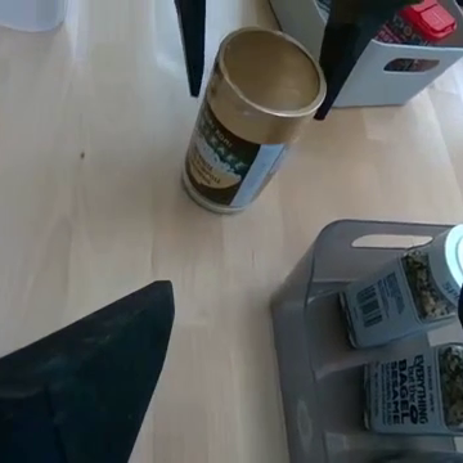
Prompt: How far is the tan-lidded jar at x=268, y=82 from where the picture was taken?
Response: ~21.7cm

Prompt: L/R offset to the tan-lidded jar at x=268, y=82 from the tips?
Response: left 1.6cm

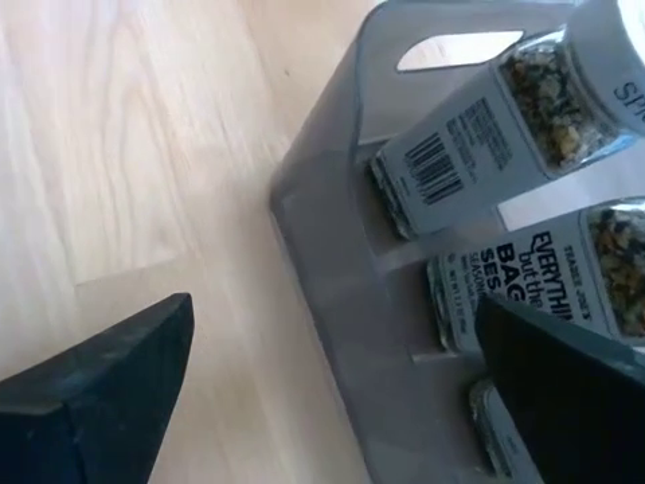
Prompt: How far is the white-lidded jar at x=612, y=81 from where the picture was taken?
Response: ~10.6cm

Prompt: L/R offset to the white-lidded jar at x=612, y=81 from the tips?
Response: right 6.6cm

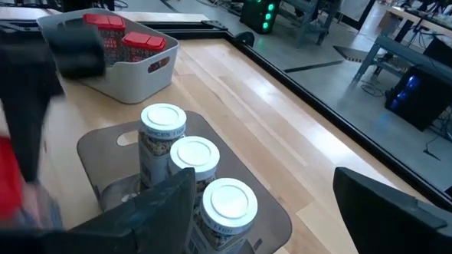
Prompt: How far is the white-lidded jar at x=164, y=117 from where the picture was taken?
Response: ~25.2cm

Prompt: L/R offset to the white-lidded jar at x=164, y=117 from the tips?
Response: left 9.1cm

